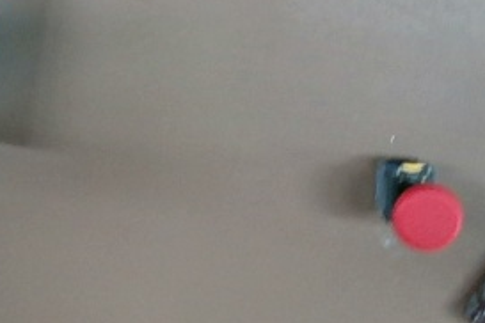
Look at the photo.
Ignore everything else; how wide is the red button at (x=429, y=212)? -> roughly 3.7 centimetres
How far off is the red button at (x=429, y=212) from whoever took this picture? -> roughly 38.1 centimetres
